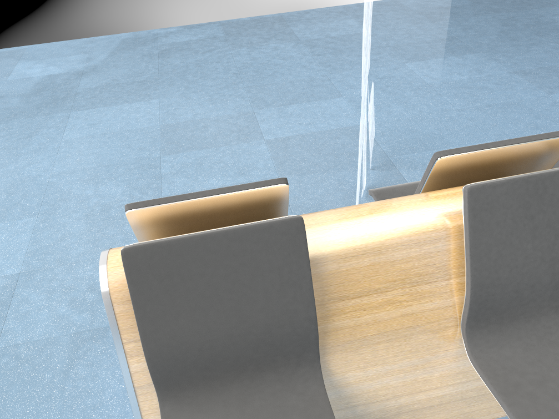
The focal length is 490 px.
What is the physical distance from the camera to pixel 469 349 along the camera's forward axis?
155cm

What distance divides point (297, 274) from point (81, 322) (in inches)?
53.3

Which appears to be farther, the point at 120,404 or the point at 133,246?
the point at 120,404

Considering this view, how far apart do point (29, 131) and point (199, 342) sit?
3.21 m

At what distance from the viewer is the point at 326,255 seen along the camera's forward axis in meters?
1.44

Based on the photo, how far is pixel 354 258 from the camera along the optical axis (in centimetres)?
146

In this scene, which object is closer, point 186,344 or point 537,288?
point 186,344

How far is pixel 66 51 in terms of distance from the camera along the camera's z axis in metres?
5.37

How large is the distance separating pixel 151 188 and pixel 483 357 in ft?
7.28

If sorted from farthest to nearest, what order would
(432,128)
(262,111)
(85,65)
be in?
(85,65) → (262,111) → (432,128)

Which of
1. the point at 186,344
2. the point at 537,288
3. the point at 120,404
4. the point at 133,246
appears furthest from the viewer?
the point at 120,404

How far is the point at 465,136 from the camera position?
337 cm

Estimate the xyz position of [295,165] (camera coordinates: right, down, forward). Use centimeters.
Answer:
(10, -29, 322)

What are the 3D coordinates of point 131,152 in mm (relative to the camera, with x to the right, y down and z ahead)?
(-1050, -407, 3497)

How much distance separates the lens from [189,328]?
135 centimetres

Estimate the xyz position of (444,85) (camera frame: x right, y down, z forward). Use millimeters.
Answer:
(1352, -1015, 4040)

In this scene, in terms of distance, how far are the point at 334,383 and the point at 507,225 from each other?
72 cm

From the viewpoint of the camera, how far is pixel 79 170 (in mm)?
3342

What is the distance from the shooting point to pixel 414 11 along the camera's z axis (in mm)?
5706

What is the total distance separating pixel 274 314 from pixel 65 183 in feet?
7.72

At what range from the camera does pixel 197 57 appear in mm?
4957

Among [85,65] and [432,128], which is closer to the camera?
[432,128]

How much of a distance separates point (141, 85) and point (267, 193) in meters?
3.39
